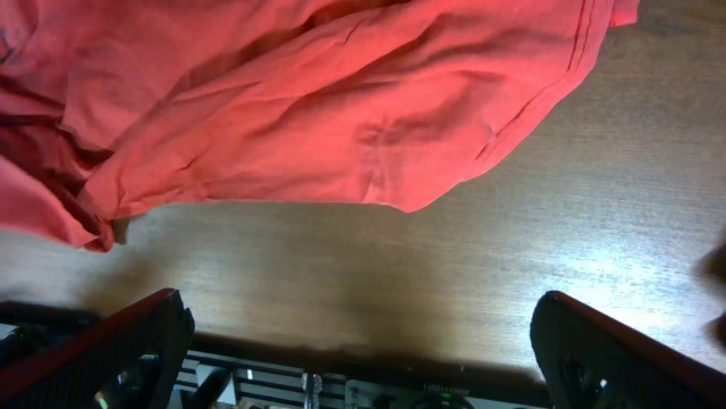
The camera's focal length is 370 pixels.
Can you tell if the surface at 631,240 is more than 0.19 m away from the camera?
yes
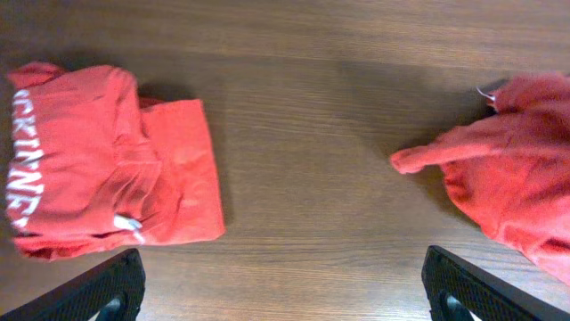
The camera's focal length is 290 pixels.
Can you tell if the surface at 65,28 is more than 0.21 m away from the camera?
yes
